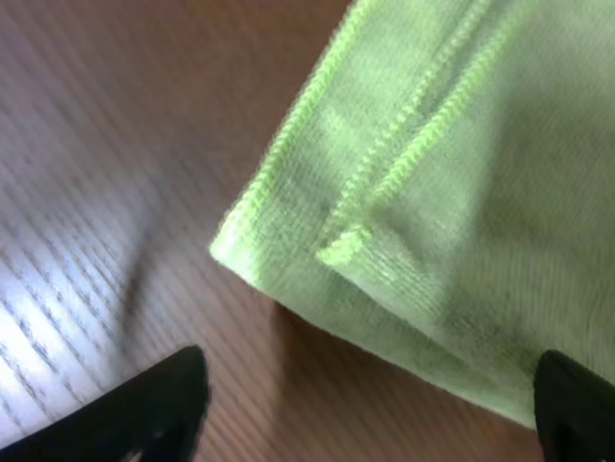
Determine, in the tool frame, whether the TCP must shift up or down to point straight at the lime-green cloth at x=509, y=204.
up
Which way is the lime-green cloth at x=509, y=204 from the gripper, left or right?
right
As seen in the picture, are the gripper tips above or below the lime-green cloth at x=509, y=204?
below
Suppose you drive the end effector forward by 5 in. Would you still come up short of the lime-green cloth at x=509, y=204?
nope
